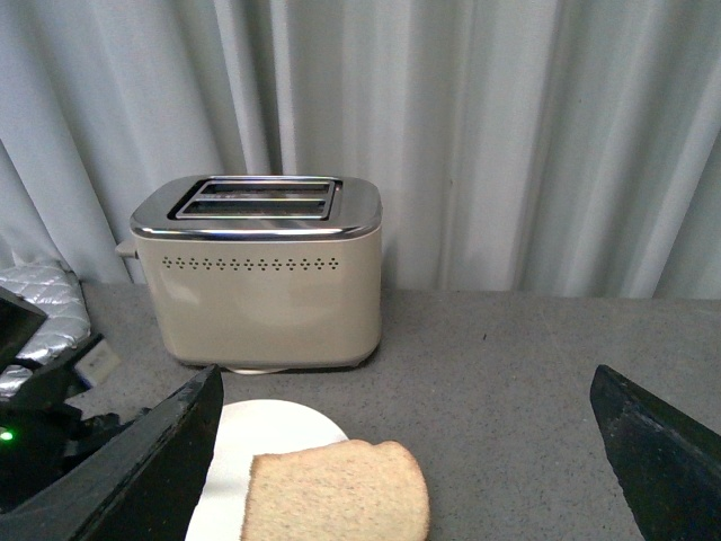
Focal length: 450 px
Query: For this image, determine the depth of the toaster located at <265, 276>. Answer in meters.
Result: 0.44
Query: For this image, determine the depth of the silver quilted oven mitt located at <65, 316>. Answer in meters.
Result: 0.54
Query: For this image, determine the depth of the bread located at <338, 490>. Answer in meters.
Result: 0.36
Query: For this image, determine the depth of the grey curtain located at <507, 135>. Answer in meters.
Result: 0.56
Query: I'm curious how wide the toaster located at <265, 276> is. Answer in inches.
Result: 9
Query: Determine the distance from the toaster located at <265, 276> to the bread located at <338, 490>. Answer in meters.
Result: 0.20
